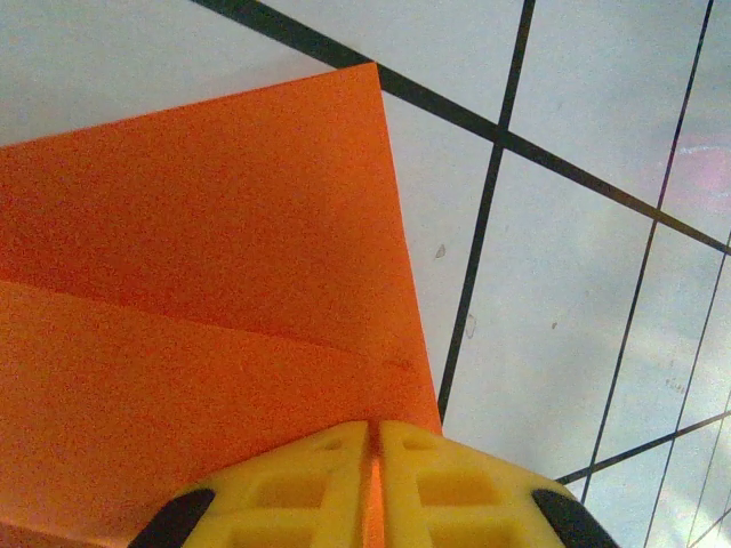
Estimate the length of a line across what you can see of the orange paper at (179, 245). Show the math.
True size ≈ 5.2 cm
Opposite edges: (156, 114), (219, 467)
Apparent size = sqrt((219 - 156)^2 + (467 - 114)^2) = 359 px
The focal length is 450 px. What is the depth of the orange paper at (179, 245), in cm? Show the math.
Distance = focal length * true size / apparent size = 450 * 5.2 / 359 = 6.5 cm
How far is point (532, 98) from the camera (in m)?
0.106
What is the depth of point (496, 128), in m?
0.100
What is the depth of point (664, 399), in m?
0.214
